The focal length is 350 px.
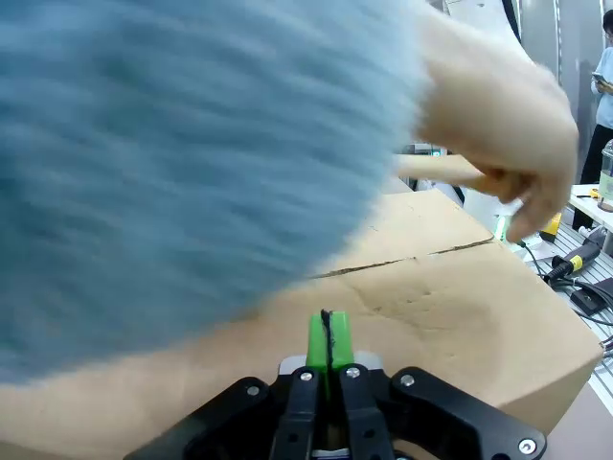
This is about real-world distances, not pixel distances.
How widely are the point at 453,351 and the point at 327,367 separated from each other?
0.073 m

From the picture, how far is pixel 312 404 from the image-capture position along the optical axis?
91 mm

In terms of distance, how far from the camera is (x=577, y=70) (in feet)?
7.039

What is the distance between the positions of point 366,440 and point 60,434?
135 mm

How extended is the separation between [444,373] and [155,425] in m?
0.129

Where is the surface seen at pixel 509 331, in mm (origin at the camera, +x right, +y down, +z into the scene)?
(108, 51, 156)

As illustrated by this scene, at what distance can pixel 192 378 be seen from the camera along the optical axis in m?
0.145

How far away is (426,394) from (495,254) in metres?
0.170

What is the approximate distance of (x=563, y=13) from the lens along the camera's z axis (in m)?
2.027

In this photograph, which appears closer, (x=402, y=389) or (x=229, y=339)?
(x=402, y=389)

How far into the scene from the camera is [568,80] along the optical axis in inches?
89.08

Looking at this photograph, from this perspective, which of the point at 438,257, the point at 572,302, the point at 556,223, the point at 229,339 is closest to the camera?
the point at 229,339

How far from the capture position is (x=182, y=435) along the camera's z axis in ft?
0.259

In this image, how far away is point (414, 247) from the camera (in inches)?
9.51

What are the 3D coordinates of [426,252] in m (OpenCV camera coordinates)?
(0.086, 0.013, 0.235)

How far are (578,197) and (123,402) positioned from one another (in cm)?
109.4

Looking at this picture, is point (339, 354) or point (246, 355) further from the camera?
point (246, 355)

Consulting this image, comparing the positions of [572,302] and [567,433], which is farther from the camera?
[572,302]

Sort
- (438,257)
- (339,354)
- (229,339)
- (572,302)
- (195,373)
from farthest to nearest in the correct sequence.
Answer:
1. (572,302)
2. (438,257)
3. (229,339)
4. (195,373)
5. (339,354)

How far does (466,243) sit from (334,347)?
164 millimetres

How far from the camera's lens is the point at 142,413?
0.414 ft

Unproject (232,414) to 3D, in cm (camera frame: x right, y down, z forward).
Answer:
(-2.0, 5.1, 8.7)

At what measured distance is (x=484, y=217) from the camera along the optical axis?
0.647 m
